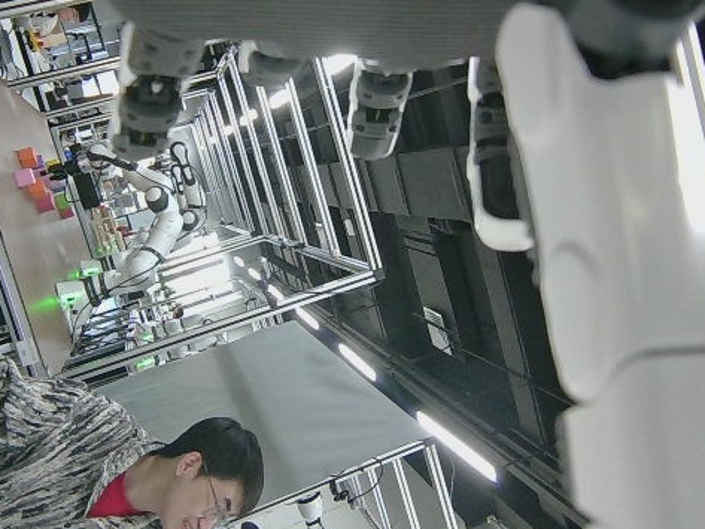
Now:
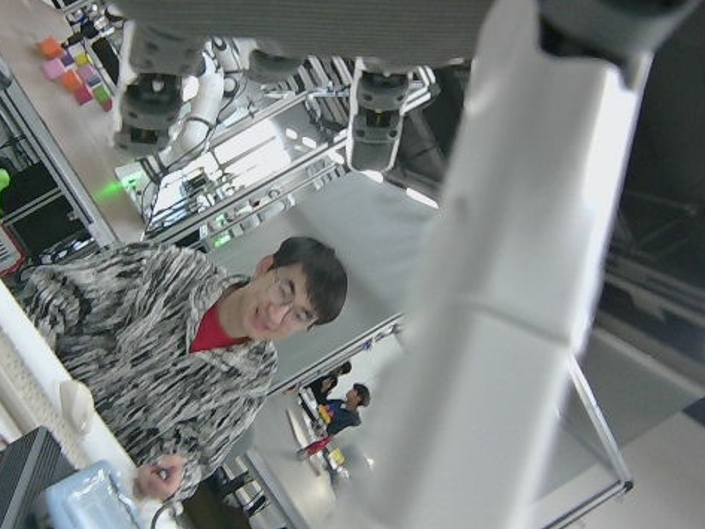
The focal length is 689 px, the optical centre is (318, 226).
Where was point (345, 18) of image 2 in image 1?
on the gripper
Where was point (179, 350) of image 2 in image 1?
[76, 511]
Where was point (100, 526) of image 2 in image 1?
out of view
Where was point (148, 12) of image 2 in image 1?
on the gripper
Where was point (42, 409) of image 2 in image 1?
out of view
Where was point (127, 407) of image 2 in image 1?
out of view
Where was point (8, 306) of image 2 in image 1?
out of view
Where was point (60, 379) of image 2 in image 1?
out of view
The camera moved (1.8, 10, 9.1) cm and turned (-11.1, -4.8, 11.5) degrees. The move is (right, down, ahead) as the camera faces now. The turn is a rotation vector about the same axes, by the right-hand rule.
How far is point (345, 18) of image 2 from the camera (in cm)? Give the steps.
In image 1: it moves with the camera, so can't triangulate
Depth by eye ~ 10.4 cm
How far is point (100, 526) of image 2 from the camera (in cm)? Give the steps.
In image 1: out of view, so can't triangulate
Depth by eye ~ 79.3 cm
